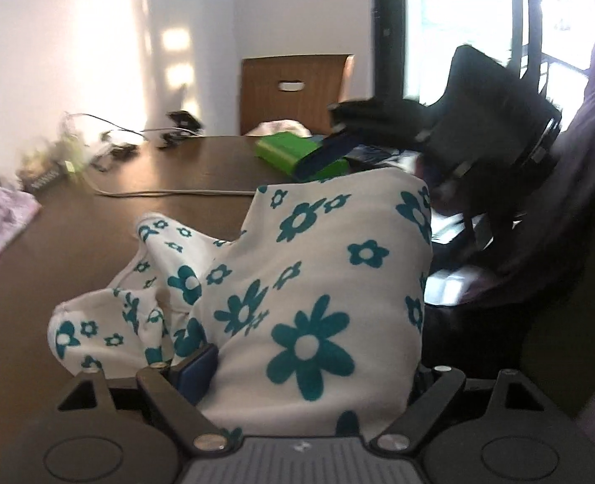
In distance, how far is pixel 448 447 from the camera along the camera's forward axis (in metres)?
0.049

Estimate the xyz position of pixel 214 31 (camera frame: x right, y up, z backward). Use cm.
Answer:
(-34.0, 87.6, -103.8)

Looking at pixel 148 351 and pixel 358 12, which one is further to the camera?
pixel 358 12

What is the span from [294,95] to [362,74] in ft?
1.231

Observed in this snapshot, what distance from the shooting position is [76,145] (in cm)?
56.8

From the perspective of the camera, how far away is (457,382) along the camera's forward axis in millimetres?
81

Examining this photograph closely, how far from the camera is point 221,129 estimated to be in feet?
4.142

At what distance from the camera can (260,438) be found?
0.057 m

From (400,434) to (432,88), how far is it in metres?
1.426

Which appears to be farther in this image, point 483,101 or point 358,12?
point 358,12

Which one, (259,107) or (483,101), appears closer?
(483,101)

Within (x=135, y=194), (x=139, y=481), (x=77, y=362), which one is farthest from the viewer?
(x=135, y=194)

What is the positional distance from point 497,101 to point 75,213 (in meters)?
0.510

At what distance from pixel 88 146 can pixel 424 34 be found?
4.196 ft

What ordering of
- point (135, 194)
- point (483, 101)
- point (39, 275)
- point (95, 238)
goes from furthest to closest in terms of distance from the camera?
1. point (135, 194)
2. point (95, 238)
3. point (39, 275)
4. point (483, 101)

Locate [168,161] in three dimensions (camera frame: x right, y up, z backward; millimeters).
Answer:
(-228, 147, -511)

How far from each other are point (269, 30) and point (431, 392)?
1415 millimetres

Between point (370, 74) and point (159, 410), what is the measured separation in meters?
1.302

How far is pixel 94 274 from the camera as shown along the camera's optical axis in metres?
0.245

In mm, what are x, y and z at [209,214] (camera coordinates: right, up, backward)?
(-93, 31, -324)

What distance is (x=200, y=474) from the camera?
4.4 cm

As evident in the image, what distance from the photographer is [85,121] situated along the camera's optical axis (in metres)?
0.681

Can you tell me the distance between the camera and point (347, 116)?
0.226 m
